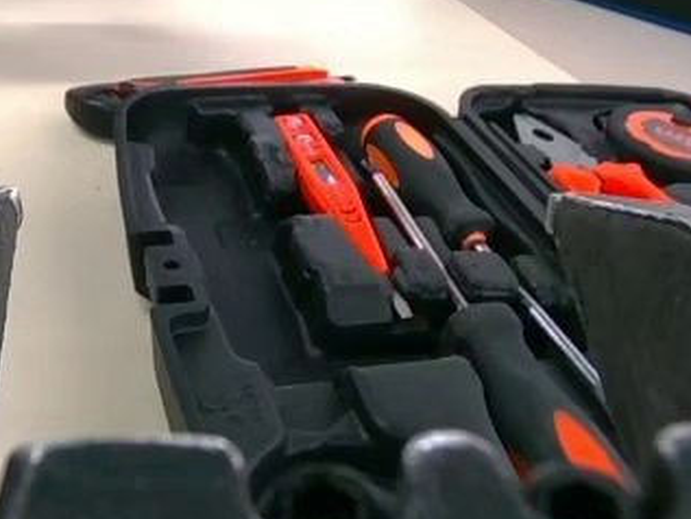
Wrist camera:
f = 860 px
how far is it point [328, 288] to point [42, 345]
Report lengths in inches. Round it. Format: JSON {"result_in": 3}
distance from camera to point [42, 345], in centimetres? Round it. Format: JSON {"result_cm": 24}
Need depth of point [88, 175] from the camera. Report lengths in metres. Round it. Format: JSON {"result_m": 0.32}
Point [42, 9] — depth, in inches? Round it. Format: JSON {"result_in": 18}
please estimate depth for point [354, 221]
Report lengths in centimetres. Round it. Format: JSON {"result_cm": 29}
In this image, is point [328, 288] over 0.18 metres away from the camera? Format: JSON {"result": true}
